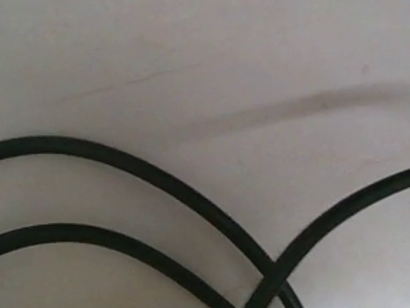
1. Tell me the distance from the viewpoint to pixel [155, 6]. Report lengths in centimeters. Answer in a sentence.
I'd say 10.4 cm.
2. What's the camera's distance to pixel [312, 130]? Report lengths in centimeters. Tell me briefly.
11.3 cm or so.
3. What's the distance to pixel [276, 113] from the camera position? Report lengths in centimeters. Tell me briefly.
11.1 cm or so.
